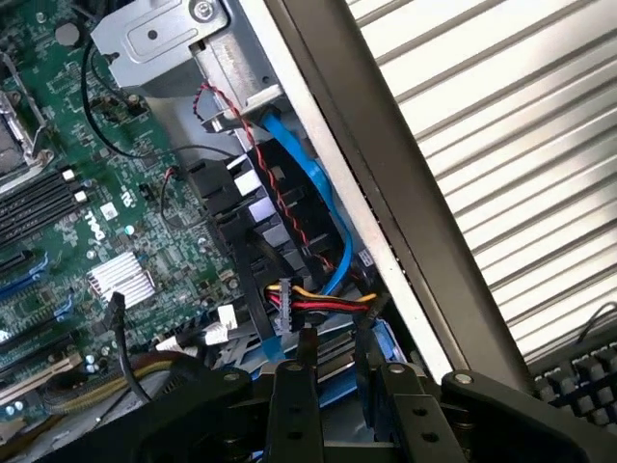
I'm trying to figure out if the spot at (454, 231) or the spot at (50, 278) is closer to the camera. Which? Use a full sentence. Of the spot at (454, 231) and the spot at (50, 278), the lower depth value goes to the spot at (454, 231).
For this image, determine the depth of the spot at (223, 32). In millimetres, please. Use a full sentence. Measured from the camera, the spot at (223, 32) is 249 millimeters away.
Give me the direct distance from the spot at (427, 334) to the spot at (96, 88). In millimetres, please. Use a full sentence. Measured in 3D, the distance from the spot at (427, 334) to the spot at (96, 88) is 331 millimeters.
